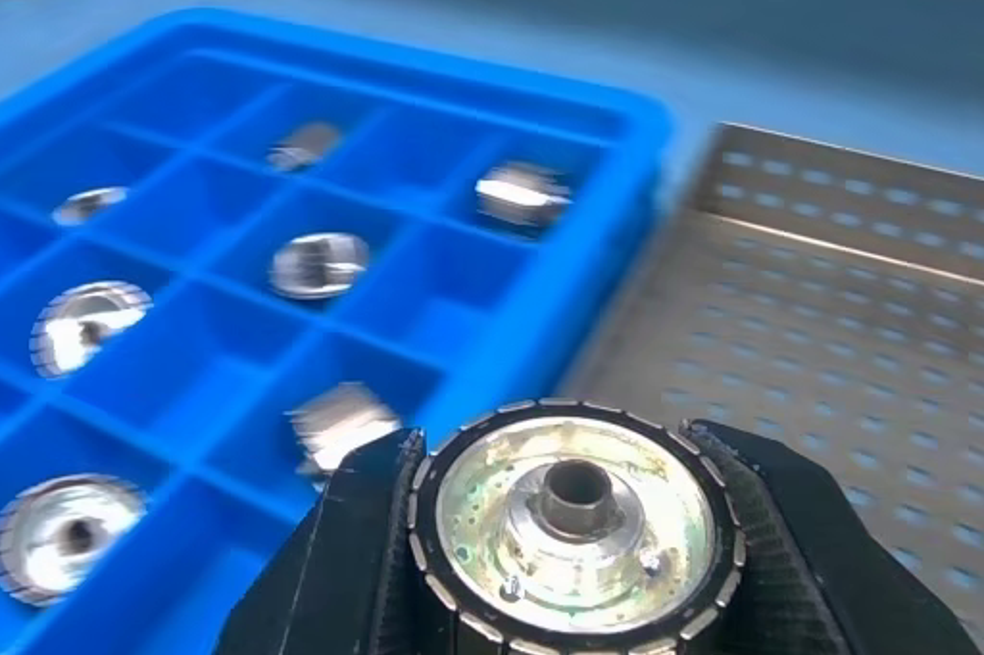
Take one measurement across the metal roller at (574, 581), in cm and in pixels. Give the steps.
Actual size ≈ 3.0 cm
Edge pixels: (421, 581), (737, 581)
Size in pixels = 737 - 421 = 316 px
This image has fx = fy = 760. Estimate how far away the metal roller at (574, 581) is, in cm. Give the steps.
Distance from the camera = focal length · actual size / size in pixels = 760 · 3.0 / 316 = 7.2 cm
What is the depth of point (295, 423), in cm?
22.7
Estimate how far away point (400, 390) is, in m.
0.23
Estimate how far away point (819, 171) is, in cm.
29.7
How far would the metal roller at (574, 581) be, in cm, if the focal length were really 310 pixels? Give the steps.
Distance from the camera = focal length · actual size / size in pixels = 310 · 3.0 / 316 = 2.9 cm
